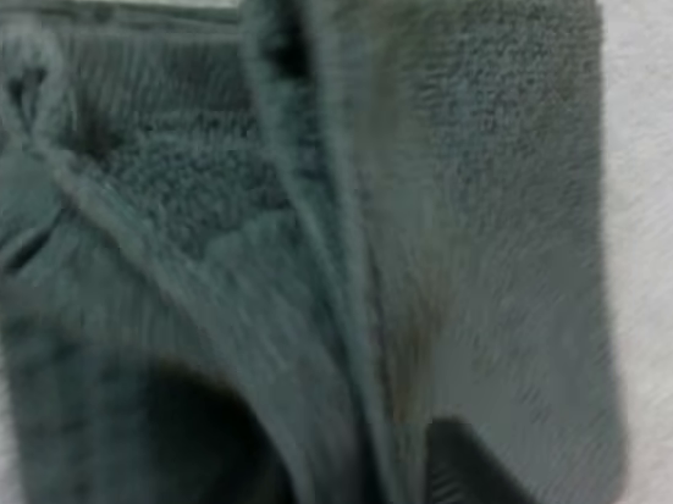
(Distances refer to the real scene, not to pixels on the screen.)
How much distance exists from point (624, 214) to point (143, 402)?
18.6 centimetres

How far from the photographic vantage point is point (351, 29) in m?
0.117

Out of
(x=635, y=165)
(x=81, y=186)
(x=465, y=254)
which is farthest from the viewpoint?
(x=635, y=165)

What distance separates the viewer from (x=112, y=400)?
0.111 metres

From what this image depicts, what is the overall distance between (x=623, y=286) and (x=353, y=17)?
0.167 metres

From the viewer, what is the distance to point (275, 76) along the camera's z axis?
11.2 centimetres

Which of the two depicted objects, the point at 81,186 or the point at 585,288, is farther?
the point at 585,288

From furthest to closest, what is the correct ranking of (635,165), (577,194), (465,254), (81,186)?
(635,165) > (577,194) > (465,254) > (81,186)

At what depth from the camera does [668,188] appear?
0.251m

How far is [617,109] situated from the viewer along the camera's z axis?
24.1 centimetres

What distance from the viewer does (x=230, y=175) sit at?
0.107 meters

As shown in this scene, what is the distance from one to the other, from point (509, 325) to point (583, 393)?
0.032 metres

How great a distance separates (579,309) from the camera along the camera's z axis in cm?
16.3

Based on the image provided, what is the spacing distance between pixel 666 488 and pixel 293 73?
0.734 ft

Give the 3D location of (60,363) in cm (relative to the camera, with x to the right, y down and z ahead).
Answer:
(-4.2, 1.7, 11.2)

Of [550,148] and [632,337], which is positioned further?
[632,337]

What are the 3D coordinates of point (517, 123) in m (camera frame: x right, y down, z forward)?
(0.035, -0.025, 0.145)

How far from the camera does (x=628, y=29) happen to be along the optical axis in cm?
24.0

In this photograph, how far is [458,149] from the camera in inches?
5.32

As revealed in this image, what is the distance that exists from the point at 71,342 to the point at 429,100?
0.232 feet

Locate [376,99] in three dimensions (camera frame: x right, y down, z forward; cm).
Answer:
(0.7, -2.5, 12.2)

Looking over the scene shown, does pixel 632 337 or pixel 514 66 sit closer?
pixel 514 66

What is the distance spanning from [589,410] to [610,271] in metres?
0.090
